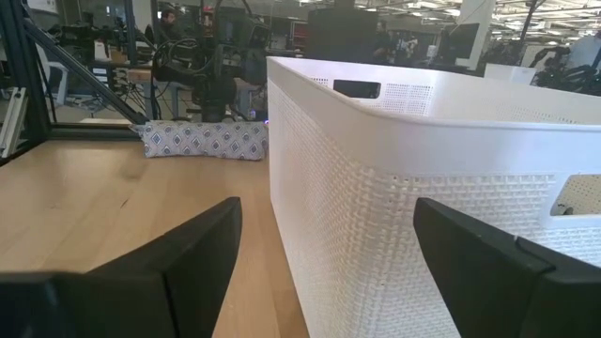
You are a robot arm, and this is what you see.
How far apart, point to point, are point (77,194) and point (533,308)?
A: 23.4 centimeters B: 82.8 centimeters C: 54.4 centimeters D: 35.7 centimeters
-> C
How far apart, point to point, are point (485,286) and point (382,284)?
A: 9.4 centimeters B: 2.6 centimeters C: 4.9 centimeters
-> A
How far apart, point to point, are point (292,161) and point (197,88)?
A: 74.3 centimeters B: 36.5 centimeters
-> B
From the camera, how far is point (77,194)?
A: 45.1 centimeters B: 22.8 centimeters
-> A
